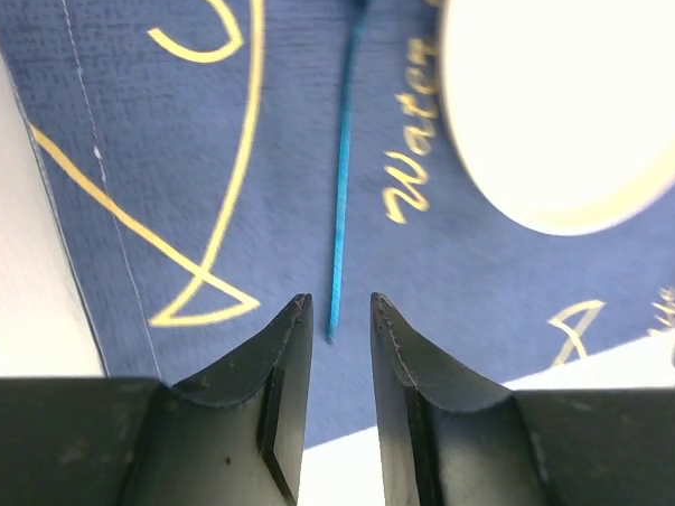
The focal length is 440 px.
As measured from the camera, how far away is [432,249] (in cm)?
24.0

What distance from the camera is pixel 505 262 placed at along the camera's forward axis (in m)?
0.265

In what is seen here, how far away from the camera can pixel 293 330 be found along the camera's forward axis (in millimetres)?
108

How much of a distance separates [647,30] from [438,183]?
0.474 feet

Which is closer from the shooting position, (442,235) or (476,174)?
(476,174)

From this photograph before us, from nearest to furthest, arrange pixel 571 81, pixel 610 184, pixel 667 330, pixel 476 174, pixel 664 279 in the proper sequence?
1. pixel 476 174
2. pixel 571 81
3. pixel 610 184
4. pixel 664 279
5. pixel 667 330

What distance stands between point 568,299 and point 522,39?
0.180 metres

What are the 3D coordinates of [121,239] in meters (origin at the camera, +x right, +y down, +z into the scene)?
(-0.089, -0.006, 0.178)

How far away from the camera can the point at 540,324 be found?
0.302 m

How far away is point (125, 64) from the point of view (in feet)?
0.513

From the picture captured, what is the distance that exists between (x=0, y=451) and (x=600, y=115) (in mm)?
289

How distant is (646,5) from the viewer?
0.227 meters

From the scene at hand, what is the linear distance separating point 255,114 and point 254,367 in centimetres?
12.4

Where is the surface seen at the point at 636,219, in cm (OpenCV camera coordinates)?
(20.5, -2.3, 29.6)

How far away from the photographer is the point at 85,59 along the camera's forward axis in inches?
5.96

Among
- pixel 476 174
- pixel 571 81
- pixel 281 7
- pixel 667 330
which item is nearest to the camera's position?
pixel 281 7

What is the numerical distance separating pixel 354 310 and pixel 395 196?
0.065 meters

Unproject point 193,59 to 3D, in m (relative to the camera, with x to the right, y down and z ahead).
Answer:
(-0.055, -0.073, 0.163)

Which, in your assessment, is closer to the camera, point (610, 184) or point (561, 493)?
point (561, 493)

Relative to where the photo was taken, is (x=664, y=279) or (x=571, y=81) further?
(x=664, y=279)

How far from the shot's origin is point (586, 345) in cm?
33.2

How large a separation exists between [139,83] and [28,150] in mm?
46

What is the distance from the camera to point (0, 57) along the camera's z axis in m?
0.143
